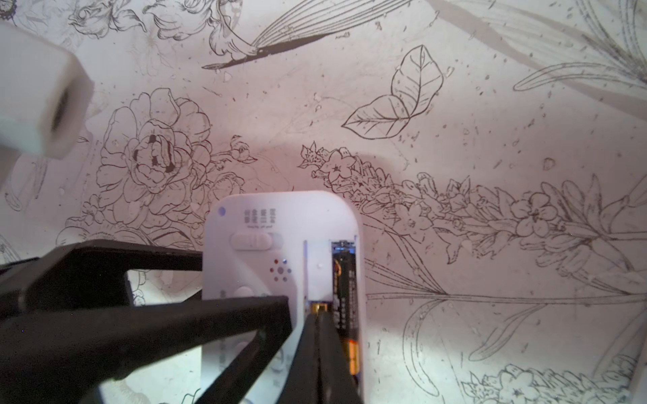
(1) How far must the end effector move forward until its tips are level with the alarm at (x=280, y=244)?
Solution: 2.0 cm.
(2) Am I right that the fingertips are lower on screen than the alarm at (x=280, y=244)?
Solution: Yes.
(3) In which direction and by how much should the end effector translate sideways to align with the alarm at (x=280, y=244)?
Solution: 1.8 cm left.
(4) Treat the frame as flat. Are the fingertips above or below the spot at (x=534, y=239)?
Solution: Below.
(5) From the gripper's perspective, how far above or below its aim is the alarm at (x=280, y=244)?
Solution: 2.5 cm up.
